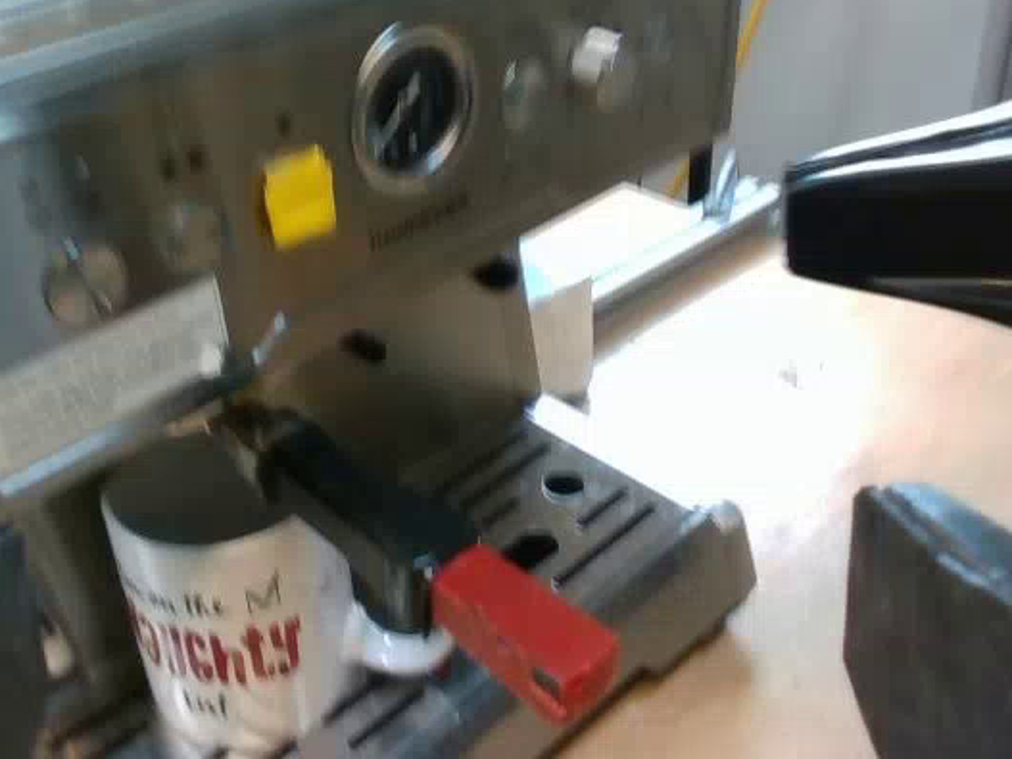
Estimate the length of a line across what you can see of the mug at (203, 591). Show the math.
Actual size ≈ 11.4 cm
Edge pixels: (102, 505), (334, 702)
Size in the image = sqrt((334 - 102)^2 + (702 - 505)^2) = 304 px
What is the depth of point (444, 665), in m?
0.448
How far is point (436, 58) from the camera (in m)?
0.320
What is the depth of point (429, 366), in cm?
52.5
